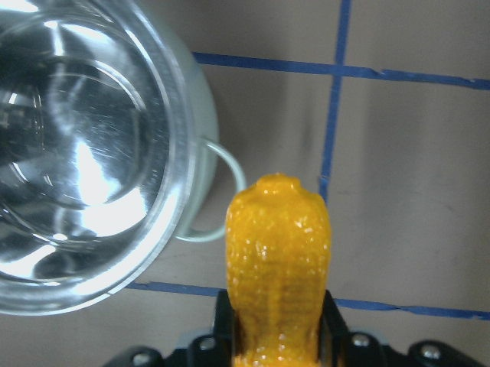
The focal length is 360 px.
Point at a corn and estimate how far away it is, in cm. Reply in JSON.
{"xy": [280, 251], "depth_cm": 13.5}
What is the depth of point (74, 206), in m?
0.308
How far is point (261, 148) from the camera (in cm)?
34.4
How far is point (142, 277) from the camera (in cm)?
36.8
